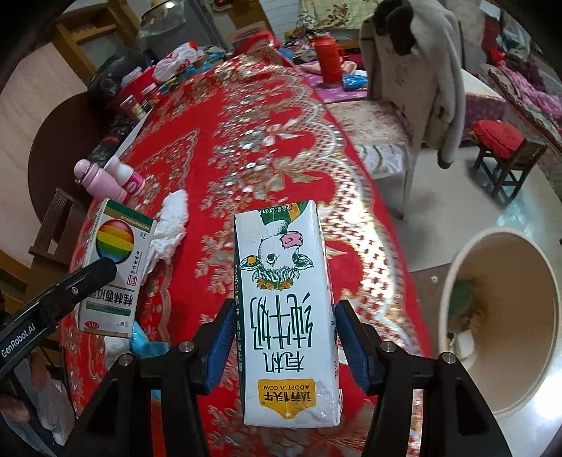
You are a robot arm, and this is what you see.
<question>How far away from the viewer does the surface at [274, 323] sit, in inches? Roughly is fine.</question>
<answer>4 in</answer>
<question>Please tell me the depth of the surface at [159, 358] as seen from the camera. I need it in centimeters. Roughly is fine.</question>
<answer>7 cm</answer>
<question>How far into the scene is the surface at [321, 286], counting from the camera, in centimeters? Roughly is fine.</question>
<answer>10 cm</answer>
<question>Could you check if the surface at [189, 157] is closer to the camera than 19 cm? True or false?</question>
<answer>False</answer>
